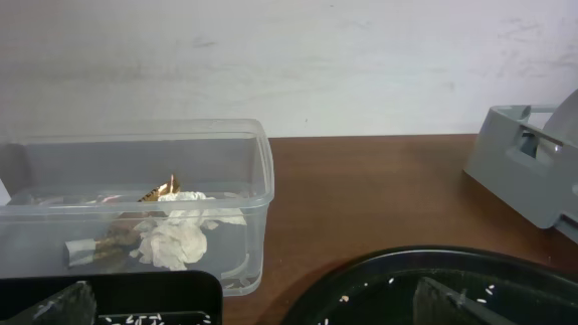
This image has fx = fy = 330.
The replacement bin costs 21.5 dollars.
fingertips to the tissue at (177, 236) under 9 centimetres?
no

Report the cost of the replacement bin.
The replacement bin costs 21.5 dollars.

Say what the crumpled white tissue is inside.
a clear plastic bin

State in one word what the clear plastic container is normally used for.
storage

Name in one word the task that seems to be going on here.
sorting

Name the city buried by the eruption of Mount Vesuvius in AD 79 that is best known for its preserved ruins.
Pompeii

